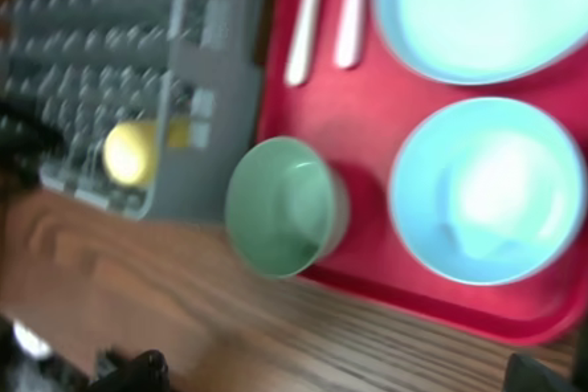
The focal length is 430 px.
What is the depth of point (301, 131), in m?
0.410
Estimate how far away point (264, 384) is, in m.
0.432
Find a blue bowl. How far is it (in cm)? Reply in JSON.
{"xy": [490, 178], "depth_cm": 30.8}
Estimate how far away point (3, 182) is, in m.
0.338
